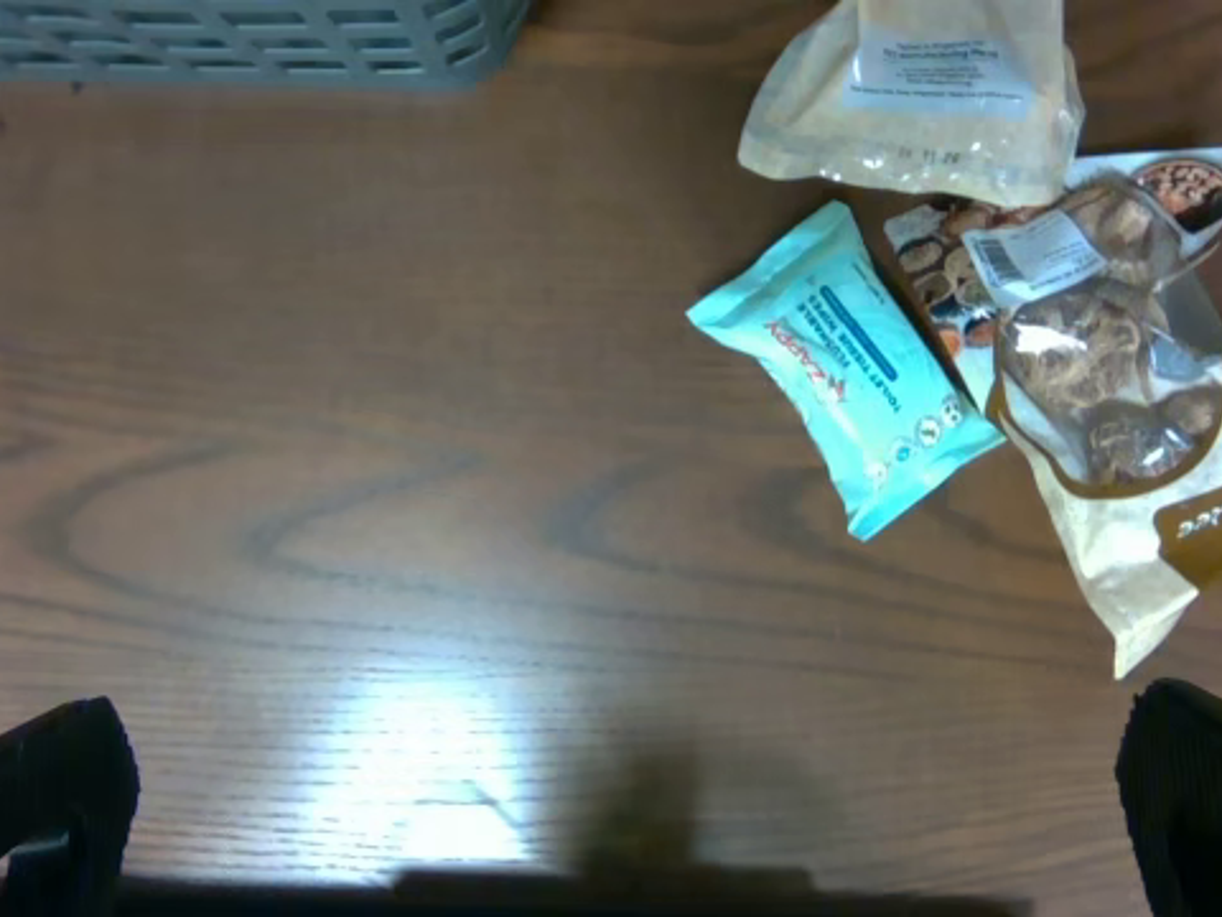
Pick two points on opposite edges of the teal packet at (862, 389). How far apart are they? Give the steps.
True span ≈ 12.4 cm
Edges: (764, 256), (935, 488)
Apparent span = sqrt((935 - 764)^2 + (488 - 256)^2) = 288 px
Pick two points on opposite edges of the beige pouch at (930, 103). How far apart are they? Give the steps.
True span ≈ 13.4 cm
Edges: (754, 103), (1080, 103)
Apparent span = 1080 - 754 = 326 px
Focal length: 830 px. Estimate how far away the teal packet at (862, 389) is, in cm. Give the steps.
Depth = focal length * true span / apparent span = 830 * 12.4 / 288 = 35.7 cm
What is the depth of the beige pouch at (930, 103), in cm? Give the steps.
Depth = focal length * true span / apparent span = 830 * 13.4 / 326 = 34.1 cm
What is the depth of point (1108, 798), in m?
0.38
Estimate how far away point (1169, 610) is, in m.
0.33
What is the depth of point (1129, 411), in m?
0.34
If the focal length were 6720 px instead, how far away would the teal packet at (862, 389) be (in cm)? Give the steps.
Depth = focal length * true span / apparent span = 6720 * 12.4 / 288 = 289.3 cm
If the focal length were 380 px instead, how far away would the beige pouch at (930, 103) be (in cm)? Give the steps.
Depth = focal length * true span / apparent span = 380 * 13.4 / 326 = 15.6 cm
